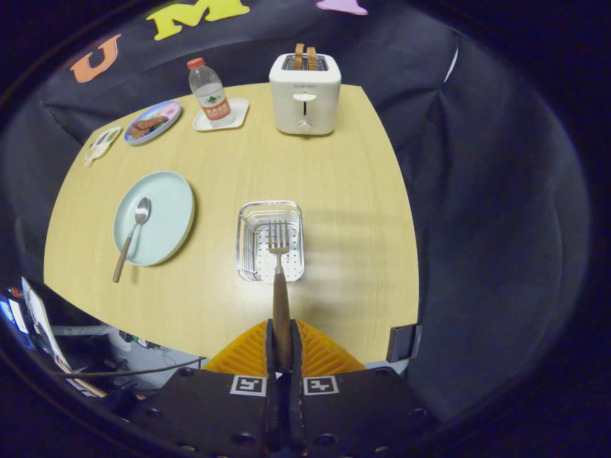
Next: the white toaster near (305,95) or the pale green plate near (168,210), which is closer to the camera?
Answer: white toaster
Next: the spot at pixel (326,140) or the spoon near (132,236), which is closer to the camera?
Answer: spoon near (132,236)
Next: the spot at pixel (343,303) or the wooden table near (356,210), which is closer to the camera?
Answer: spot at pixel (343,303)
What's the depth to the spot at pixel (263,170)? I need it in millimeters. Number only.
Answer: 367
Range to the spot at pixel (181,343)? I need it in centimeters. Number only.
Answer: 25.0
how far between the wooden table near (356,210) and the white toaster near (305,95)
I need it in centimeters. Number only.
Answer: 24.5
